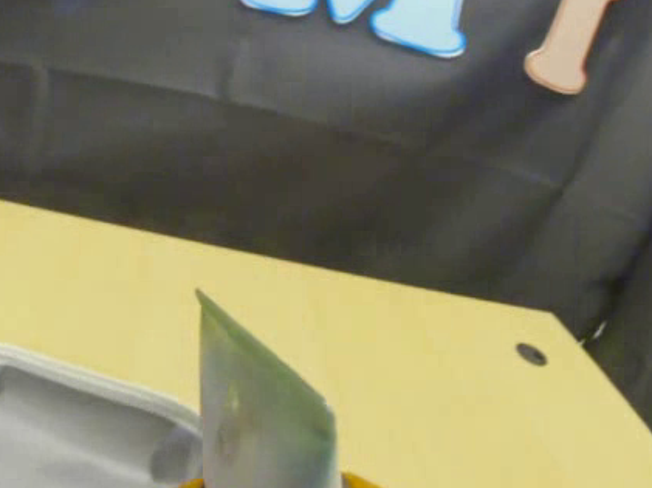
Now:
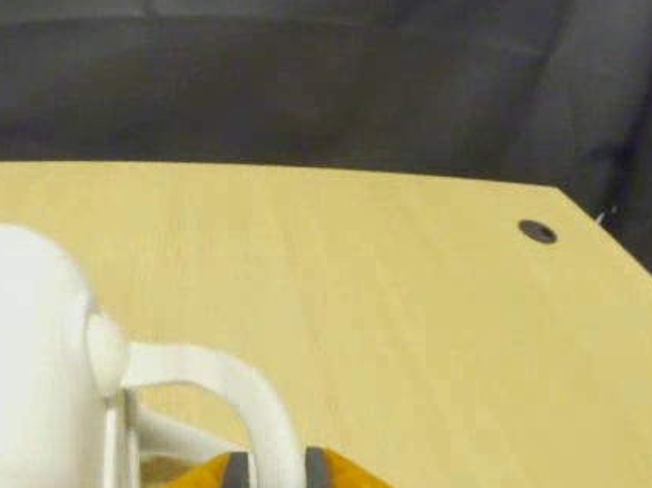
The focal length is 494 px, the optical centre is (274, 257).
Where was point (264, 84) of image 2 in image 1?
[309, 182]
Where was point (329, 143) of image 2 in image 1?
[354, 243]
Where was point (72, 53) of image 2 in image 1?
[140, 119]
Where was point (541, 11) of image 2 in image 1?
[566, 144]
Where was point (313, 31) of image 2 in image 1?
[363, 141]
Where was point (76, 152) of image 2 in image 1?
[122, 213]
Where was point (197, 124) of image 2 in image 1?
[240, 208]
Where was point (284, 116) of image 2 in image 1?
[320, 214]
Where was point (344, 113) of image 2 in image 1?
[373, 218]
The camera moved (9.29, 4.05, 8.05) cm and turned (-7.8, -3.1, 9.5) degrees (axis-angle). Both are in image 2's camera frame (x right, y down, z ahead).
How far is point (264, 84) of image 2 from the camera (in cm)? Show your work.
In image 1: (309, 182)
Lens distortion: too large to triangulate
Depth by eye ≈ 79.0 cm
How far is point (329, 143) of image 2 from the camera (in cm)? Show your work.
In image 1: (354, 243)
Lens distortion: too large to triangulate
Depth by eye ≈ 86.1 cm
